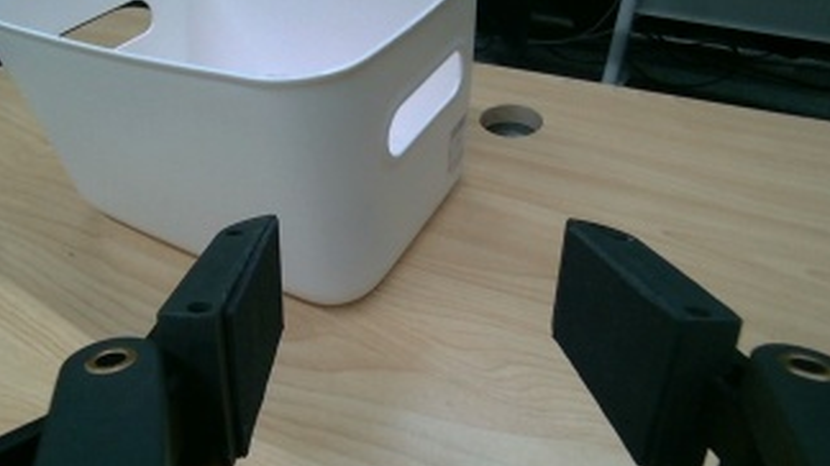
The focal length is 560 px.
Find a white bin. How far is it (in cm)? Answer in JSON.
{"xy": [277, 106], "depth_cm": 22.0}
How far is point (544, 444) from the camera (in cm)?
24.9
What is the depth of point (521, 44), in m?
1.607
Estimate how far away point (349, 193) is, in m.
0.255
